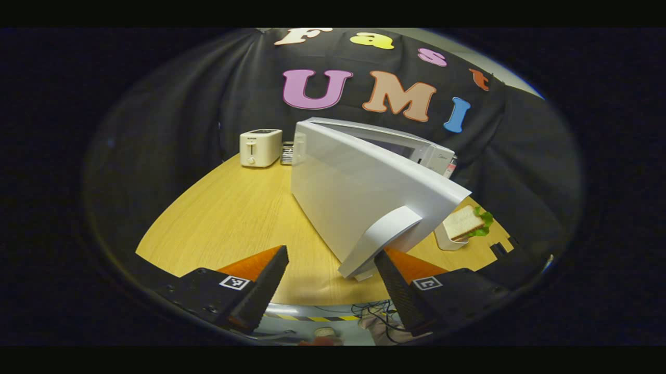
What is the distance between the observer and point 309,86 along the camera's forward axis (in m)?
0.593

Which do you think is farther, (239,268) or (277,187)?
(277,187)

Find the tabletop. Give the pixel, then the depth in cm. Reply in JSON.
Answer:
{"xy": [234, 218], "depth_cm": 31.1}

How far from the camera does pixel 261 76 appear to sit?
0.538 metres

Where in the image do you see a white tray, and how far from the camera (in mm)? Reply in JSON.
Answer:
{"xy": [447, 241], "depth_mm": 290}

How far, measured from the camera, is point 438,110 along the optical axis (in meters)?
0.624

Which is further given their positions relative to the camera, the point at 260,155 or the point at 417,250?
the point at 260,155

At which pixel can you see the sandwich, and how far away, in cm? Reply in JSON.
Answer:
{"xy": [465, 222], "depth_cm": 28.2}

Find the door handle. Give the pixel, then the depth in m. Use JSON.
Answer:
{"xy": [376, 240], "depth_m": 0.126}

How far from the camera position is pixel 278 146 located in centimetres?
64.2

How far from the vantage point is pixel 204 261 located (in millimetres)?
192

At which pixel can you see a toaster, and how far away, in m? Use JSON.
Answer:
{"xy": [261, 147], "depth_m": 0.525}

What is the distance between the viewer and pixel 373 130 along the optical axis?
0.359 m

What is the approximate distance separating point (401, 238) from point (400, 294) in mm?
64

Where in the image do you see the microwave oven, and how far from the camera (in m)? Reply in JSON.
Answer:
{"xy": [411, 147], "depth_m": 0.401}

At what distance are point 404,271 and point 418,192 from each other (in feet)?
0.222

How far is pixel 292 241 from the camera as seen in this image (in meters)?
0.295

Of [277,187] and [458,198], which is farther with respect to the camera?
[277,187]

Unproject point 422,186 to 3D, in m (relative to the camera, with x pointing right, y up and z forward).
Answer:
(0.067, 0.003, 0.112)

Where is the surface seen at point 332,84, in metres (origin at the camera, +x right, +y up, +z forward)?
(-0.004, 0.522, 0.584)

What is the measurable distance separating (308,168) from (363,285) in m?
0.244

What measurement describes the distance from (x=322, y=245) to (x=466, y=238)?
324mm

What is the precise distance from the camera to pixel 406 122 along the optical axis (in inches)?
27.06
